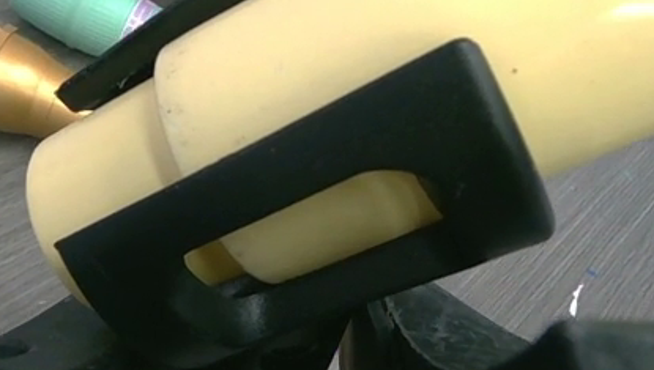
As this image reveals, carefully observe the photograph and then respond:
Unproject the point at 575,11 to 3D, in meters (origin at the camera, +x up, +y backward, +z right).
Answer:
(0.016, -0.063, 0.023)

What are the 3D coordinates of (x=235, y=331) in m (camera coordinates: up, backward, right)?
(-0.016, -0.075, -0.010)

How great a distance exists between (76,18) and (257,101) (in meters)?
0.296

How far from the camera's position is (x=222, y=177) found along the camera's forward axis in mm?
65

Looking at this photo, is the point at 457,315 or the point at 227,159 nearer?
the point at 227,159

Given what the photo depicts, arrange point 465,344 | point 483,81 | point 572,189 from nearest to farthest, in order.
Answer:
1. point 483,81
2. point 465,344
3. point 572,189

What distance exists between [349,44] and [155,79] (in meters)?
0.023

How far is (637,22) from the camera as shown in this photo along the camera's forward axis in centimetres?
6.2

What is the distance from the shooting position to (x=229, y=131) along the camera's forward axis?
70mm

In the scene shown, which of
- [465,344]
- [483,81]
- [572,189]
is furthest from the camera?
[572,189]

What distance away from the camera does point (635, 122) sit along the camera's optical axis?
0.068m

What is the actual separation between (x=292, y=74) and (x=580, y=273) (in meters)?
0.397

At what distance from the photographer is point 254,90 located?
0.226 feet

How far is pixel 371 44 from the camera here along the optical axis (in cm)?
6.7

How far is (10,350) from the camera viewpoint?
7.4 centimetres

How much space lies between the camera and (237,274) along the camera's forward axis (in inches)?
3.06

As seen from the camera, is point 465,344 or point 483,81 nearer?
point 483,81

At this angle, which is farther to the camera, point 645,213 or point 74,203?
point 645,213

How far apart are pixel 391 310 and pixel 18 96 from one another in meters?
0.247

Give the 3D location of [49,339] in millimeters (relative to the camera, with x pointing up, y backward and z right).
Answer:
(-18, -78, -32)

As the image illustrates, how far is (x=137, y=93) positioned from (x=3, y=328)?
0.737 feet

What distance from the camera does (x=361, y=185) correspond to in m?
0.066
